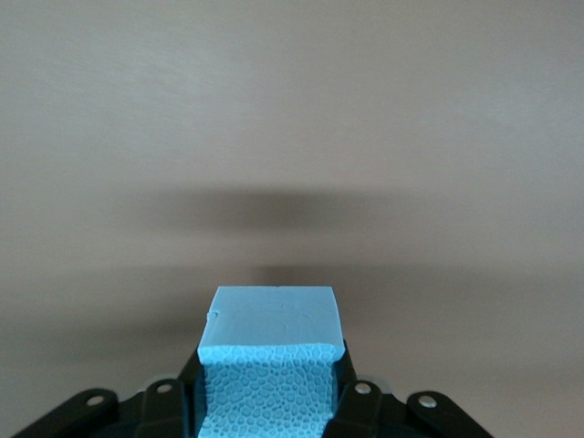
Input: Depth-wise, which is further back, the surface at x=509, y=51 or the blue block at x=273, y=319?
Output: I think the surface at x=509, y=51.
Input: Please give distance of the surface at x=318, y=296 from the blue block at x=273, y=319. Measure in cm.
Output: Just about 3.1 cm.
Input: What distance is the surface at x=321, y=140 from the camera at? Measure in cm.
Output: It's 25.5 cm away.
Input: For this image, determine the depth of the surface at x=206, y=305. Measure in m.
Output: Maybe 0.268 m.
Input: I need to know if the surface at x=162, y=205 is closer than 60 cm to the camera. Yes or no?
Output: yes
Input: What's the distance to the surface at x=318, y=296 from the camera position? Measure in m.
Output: Maybe 0.176 m.
